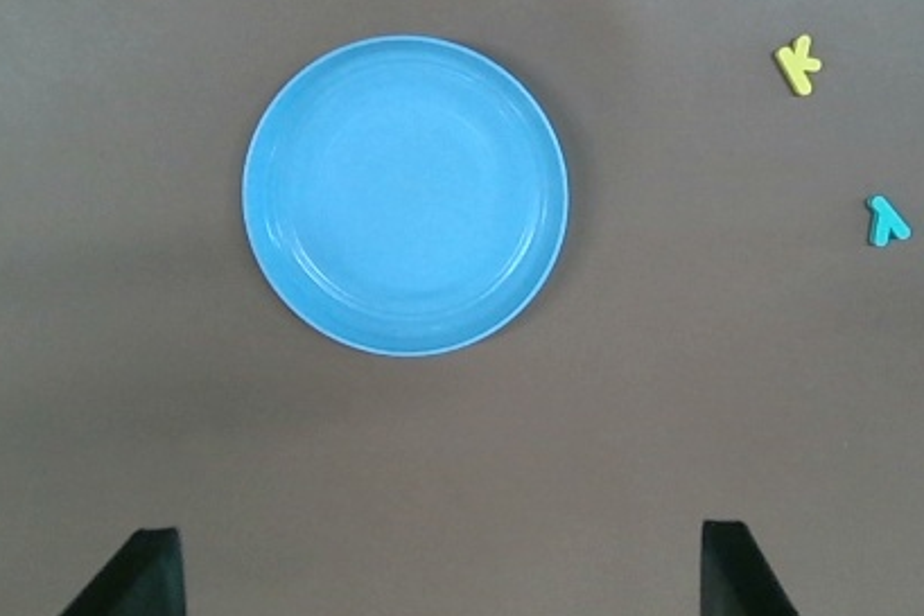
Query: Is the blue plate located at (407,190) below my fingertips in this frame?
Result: No.
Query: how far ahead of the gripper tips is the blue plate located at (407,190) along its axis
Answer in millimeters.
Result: 391 millimeters.
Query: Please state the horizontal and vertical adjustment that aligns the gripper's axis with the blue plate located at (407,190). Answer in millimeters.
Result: Left: 49 millimeters, up: 41 millimeters.
